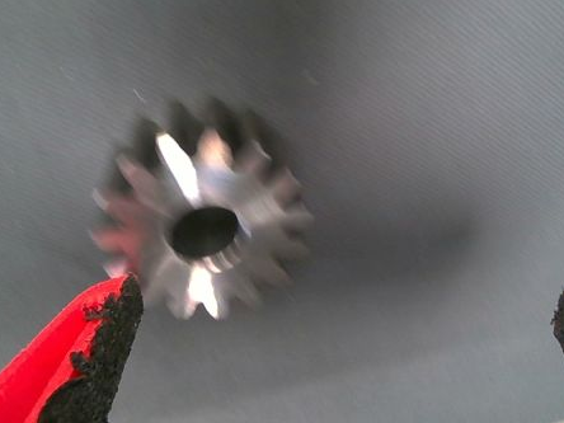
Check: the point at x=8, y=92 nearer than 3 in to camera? No.
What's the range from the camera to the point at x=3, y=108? Looks like 4.0 in.
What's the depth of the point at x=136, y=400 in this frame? It's about 6.0 in away.
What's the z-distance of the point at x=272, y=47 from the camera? The point at x=272, y=47 sits about 4.2 in away.
